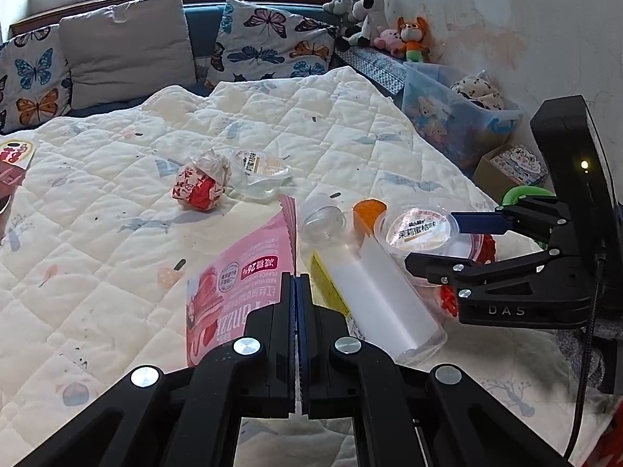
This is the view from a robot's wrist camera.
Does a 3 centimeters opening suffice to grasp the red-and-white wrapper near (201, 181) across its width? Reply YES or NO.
NO
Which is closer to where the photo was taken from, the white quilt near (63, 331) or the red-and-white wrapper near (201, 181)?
the white quilt
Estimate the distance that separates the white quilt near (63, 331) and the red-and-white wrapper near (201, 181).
18.5 centimeters
